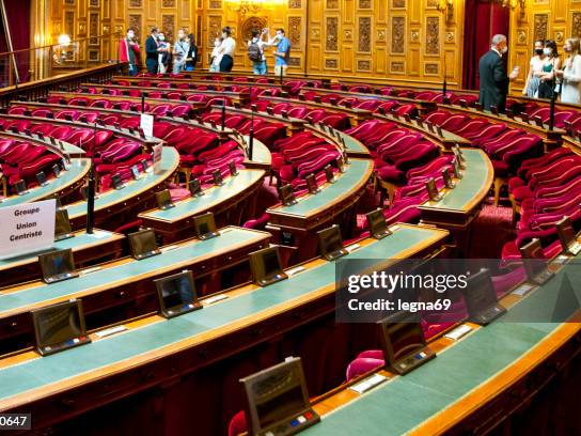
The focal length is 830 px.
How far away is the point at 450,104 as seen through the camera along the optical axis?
11.6 metres

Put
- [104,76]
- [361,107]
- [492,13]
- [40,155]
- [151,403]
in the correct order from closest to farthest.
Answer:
[151,403] → [40,155] → [361,107] → [492,13] → [104,76]

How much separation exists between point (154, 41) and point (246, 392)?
54.6 feet

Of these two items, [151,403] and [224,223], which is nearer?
[151,403]

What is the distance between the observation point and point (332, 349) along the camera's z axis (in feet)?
13.4

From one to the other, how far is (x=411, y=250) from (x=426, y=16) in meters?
12.4

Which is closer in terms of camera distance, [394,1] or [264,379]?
[264,379]

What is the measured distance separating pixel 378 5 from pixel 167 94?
5.16 m

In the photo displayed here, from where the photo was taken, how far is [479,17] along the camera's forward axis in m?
15.6

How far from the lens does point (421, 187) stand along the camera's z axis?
6855 millimetres

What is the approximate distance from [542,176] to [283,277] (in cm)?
392

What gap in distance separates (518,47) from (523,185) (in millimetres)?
7959

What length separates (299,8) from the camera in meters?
17.9

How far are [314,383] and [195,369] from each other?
863 millimetres

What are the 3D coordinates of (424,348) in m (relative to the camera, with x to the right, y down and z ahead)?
(0.48, 0.47, 2.97)

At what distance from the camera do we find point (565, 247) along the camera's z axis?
411cm

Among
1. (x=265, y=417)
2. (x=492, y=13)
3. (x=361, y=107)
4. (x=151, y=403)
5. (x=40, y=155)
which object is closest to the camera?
(x=265, y=417)

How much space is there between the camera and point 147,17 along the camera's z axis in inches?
765

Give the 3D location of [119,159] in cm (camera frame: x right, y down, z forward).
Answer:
(-204, -69, 985)

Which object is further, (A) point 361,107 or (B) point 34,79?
(B) point 34,79

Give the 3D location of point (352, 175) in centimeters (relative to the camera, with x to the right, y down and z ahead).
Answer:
(54, -36, 712)

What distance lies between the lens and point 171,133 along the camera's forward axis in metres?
11.0

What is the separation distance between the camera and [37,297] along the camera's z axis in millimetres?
3821
